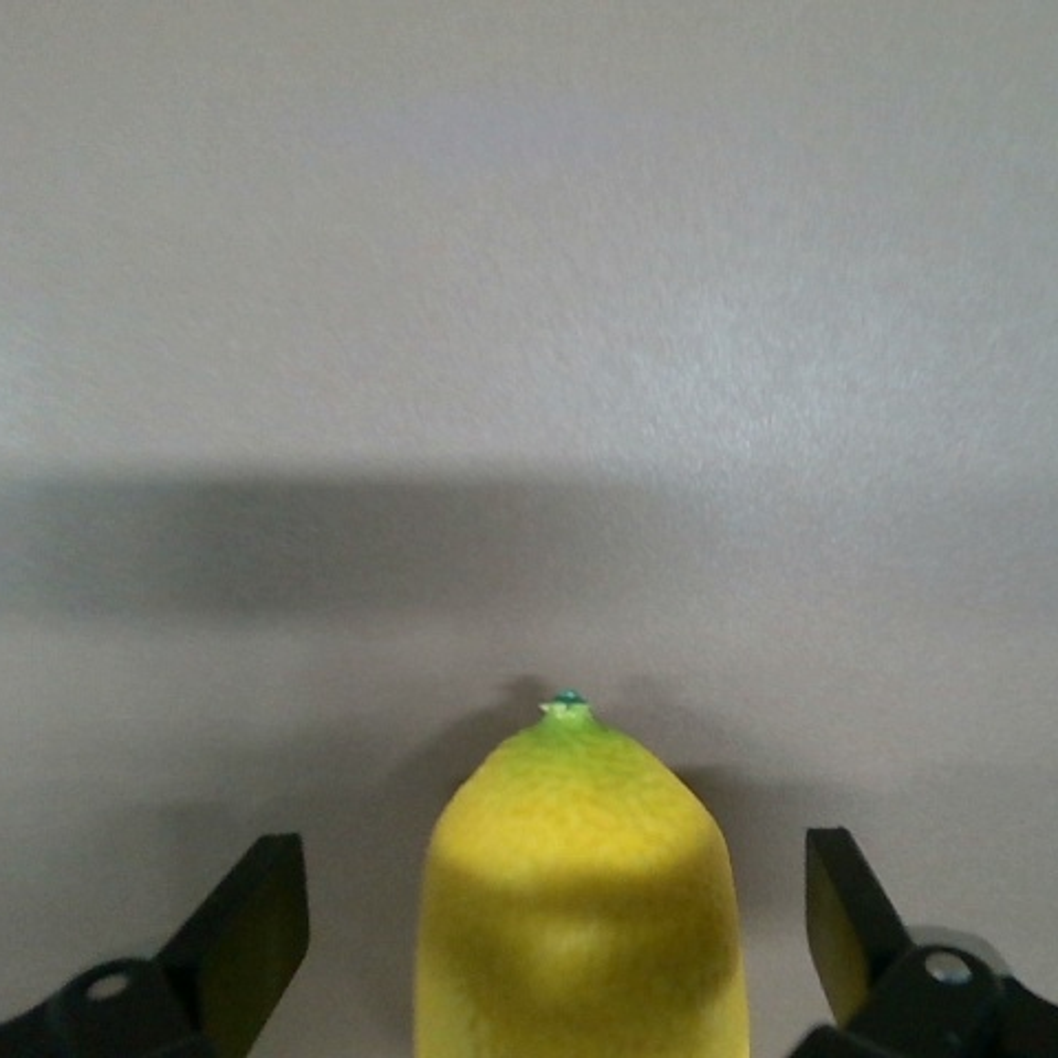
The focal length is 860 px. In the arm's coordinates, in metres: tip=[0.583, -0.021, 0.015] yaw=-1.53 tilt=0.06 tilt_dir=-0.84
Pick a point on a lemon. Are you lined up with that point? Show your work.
Lemon: pixel (580, 924)
Spot straight below the gripper: (557, 843)
Offset right in the image ~ 0.004 m
Offset up in the image ~ 0.005 m (measured in the arm's xy plane; from this camera angle, the point appears below the landing spot)
Image right, in the arm's axes = (cos(yaw), sin(yaw)) = (cos(-1.53), sin(-1.53)) = (0.041, -0.999)
Image up, in the arm's axes = (-sin(yaw), cos(yaw)) = (0.999, 0.041)
Move = offset right * image right + offset up * image up = 0.004 * (0.041, -0.999) + 0.005 * (0.999, 0.041) = (0.005, -0.004) m
Goal = tip + move = (0.583, -0.021) + (0.005, -0.004) = (0.588, -0.025) m
Length of the move = sqrt(0.005**2 + (-0.004)**2) = 0.006 m
Lined up (within 0.02 m)? 0.006 < 0.02, so yes
